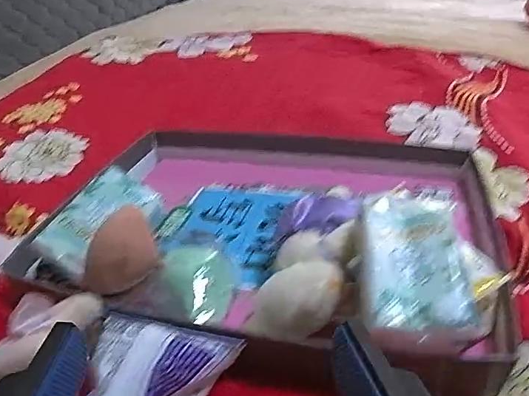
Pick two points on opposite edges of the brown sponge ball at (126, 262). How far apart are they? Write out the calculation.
Real span: about 3.8 cm
Edges: (95, 233), (145, 280)
Span in pixels = sqrt((145 - 95)^2 + (280 - 233)^2) = 69 px
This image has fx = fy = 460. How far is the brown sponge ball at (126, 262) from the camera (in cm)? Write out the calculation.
Distance = focal length * real span / span in pixels = 460 * 3.8 / 69 = 25.3 cm
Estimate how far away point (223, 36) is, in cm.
72.4
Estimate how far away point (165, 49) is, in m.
0.718
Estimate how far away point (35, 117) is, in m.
0.551
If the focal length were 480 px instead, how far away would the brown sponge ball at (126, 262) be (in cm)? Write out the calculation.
Distance = focal length * real span / span in pixels = 480 * 3.8 / 69 = 26.4 cm
